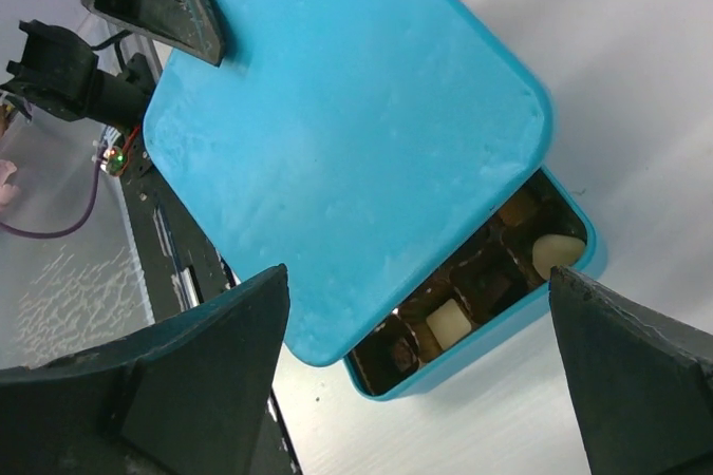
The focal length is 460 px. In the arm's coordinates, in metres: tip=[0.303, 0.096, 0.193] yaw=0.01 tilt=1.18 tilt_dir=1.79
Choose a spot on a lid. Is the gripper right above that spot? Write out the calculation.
Lid: pixel (341, 148)
Where the gripper would land: (522, 301)
Offset right in the image ~ -0.045 m
Offset up in the image ~ 0.059 m
Image right, in the arm's axes = (cos(yaw), sin(yaw)) = (cos(0.01), sin(0.01)) = (1.000, 0.010)
Image up, in the arm's axes = (-sin(yaw), cos(yaw)) = (-0.010, 1.000)
Move = offset right * image right + offset up * image up = -0.045 * (1.000, 0.010) + 0.059 * (-0.010, 1.000) = (-0.046, 0.059) m
New position = tip + move = (0.303, 0.096) + (-0.046, 0.059) = (0.257, 0.155) m
Length of the move = sqrt((-0.046)**2 + 0.059**2) = 0.075 m
Lined up (within 0.02 m)? 0.075 >= 0.02, so no
